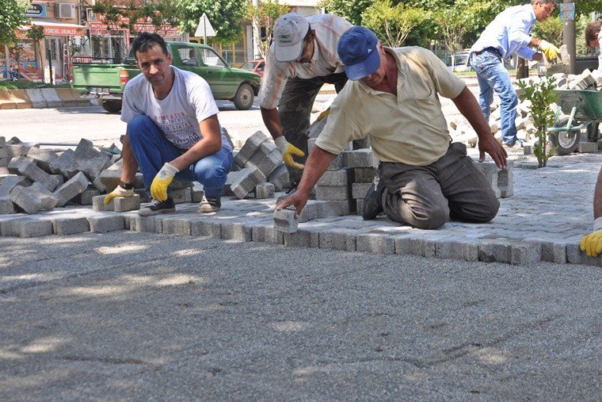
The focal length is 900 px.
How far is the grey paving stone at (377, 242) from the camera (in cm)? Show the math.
Edge pixels: (356, 242), (394, 244)
Actual span ≈ 23.5 cm
Span in the image = sqrt((394 - 356)^2 + (244 - 242)^2) = 38 px
Distance from the camera = focal length * actual span / span in the image = 900 * 23.5 / 38 = 556.6 cm
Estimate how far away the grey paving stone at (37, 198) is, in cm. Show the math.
Edge pixels: (12, 201), (53, 194)
Actual span ≈ 32.9 cm
Span in the image = sqrt((53 - 12)^2 + (201 - 194)^2) = 42 px
Distance from the camera = focal length * actual span / span in the image = 900 * 32.9 / 42 = 705.0 cm
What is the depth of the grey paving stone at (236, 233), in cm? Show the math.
Edge pixels: (220, 230), (251, 233)
Actual span ≈ 20.9 cm
Span in the image = sqrt((251 - 220)^2 + (233 - 230)^2) = 31 px
Distance from the camera = focal length * actual span / span in the image = 900 * 20.9 / 31 = 606.8 cm
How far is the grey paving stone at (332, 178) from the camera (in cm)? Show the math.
Edge pixels: (317, 183), (348, 182)
Actual span ≈ 22.4 cm
Span in the image = sqrt((348 - 317)^2 + (183 - 182)^2) = 31 px
Distance from the camera = focal length * actual span / span in the image = 900 * 22.4 / 31 = 650.3 cm
